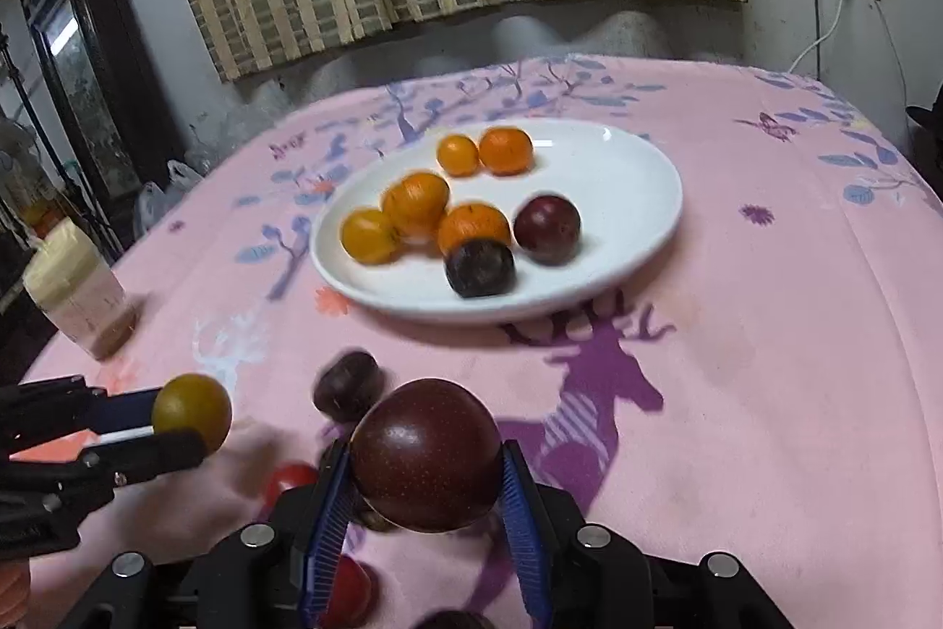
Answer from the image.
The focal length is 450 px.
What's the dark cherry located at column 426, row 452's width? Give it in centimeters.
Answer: 3.7
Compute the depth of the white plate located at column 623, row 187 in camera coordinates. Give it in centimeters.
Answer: 28.0
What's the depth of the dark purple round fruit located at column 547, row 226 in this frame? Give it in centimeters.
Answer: 23.2
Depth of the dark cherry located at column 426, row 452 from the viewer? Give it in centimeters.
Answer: 10.2
